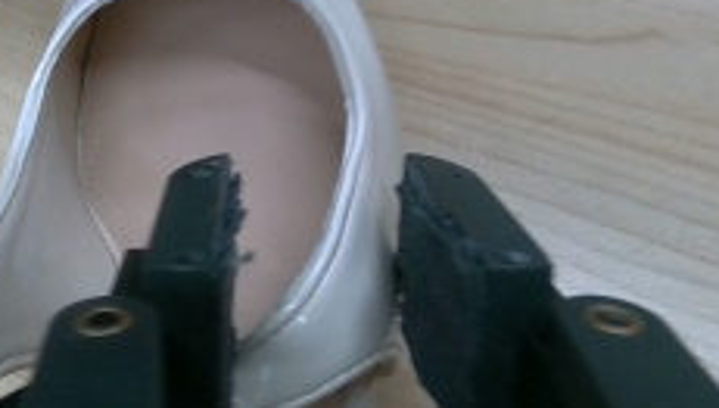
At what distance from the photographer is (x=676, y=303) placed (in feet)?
0.494

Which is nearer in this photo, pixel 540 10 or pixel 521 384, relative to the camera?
pixel 521 384

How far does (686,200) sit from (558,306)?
9.5 centimetres

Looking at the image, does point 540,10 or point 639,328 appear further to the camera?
point 540,10

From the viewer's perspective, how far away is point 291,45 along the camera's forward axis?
150 mm

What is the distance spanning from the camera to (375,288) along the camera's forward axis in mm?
104

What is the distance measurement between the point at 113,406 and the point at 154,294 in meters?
0.018

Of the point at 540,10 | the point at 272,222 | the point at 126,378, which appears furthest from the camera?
the point at 540,10

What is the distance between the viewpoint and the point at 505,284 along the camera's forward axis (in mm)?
77

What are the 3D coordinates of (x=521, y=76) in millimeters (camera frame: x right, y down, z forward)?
(38, -31, 168)

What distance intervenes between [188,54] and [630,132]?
0.339 feet

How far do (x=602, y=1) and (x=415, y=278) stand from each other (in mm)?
112

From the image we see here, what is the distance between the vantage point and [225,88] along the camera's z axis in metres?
0.159

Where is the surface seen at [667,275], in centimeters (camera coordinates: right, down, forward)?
(6.4, 1.5, 15.3)

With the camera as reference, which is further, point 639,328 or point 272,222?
point 272,222

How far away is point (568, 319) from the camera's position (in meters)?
0.075

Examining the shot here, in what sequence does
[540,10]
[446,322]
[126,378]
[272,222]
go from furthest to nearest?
[540,10]
[272,222]
[446,322]
[126,378]

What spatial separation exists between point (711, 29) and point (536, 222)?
0.064 m

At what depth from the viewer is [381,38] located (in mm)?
173

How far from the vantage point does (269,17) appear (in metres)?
0.146

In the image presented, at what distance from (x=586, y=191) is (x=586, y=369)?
3.83 inches

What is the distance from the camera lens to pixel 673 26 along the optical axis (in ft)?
0.561

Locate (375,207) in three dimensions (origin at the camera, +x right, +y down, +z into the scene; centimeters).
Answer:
(0.2, 0.0, 10.8)
